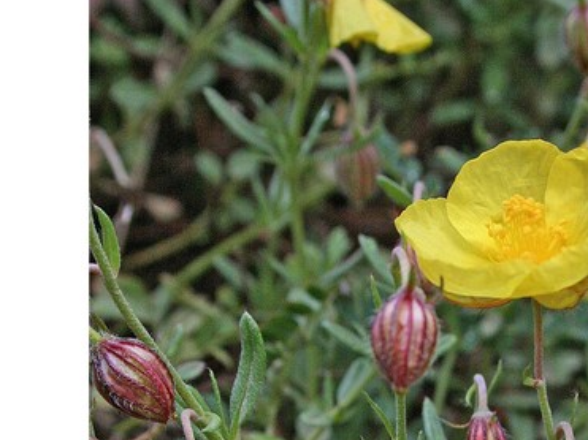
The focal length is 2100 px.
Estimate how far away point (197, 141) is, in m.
0.31
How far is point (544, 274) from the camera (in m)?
0.21
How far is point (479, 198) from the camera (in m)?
0.22
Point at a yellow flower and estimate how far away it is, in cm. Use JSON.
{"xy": [520, 225], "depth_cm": 22.0}
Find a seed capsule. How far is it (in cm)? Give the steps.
Location: (404, 336)
Endpoints: (400, 391), (409, 287)
Span in pixels = √((409 - 400)² + (391 - 287)²) = 104 px
Physical span ≈ 1.0 cm
Depth = focal length · physical span / span in pixels = 2100 · 1.0 / 104 = 20.2 cm
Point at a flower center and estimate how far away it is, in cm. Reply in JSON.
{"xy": [523, 231], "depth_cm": 21.9}
